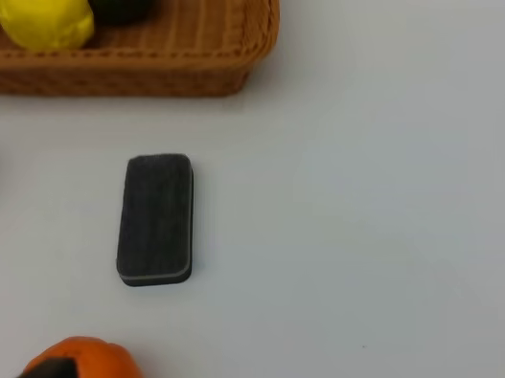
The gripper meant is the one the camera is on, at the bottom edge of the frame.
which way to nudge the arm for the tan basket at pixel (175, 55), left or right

left

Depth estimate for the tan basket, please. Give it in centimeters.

about 44.3 centimeters

